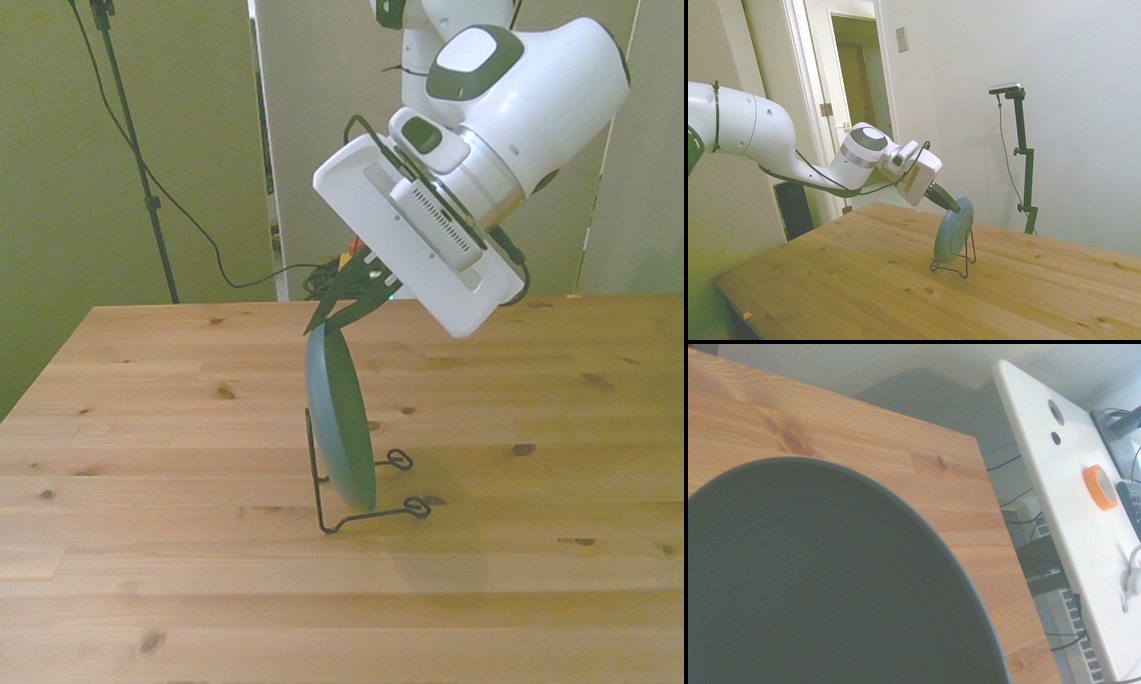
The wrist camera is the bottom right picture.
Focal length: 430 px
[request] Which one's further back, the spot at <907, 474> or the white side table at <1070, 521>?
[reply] the white side table at <1070, 521>
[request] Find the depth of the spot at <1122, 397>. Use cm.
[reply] 140.5 centimeters
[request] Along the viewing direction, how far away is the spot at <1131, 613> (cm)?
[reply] 82.8 centimeters
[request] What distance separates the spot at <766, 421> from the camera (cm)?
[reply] 39.0 centimeters
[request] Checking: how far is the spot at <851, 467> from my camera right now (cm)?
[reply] 44.7 centimeters
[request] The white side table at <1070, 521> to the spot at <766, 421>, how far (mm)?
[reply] 587 millimeters
